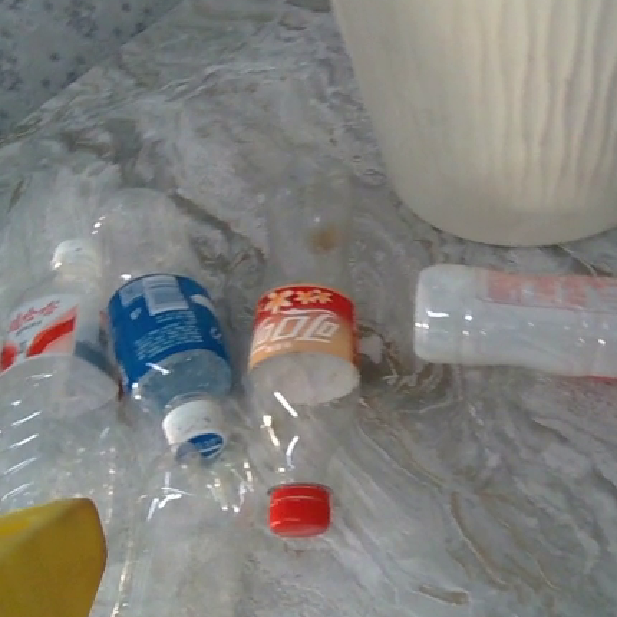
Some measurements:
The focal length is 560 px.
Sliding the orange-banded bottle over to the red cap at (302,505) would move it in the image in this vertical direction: down.
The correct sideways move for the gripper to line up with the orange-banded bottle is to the left.
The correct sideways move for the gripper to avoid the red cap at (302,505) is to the right.
